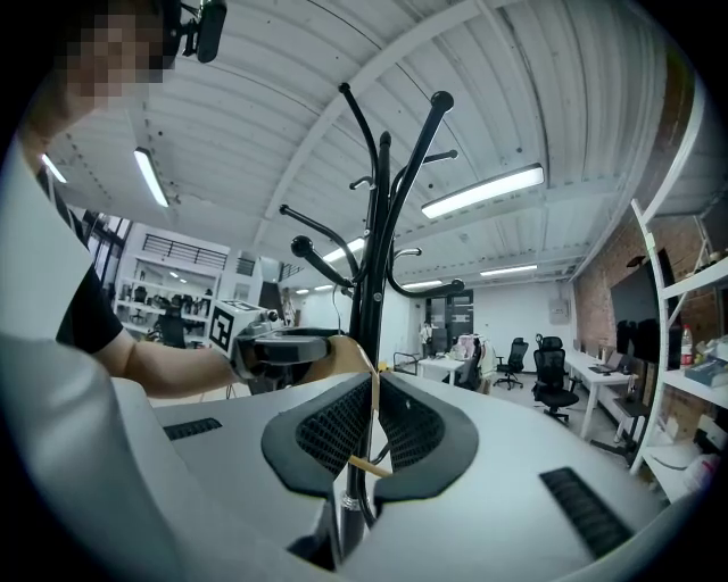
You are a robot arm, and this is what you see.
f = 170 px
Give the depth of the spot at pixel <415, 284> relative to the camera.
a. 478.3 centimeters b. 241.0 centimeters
a
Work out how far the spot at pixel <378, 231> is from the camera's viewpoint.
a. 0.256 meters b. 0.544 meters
a
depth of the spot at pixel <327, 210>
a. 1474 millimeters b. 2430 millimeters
b
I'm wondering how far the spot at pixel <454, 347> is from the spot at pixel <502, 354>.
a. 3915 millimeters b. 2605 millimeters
b
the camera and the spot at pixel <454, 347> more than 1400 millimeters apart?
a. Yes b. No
a
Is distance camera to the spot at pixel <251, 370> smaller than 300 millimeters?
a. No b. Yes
b
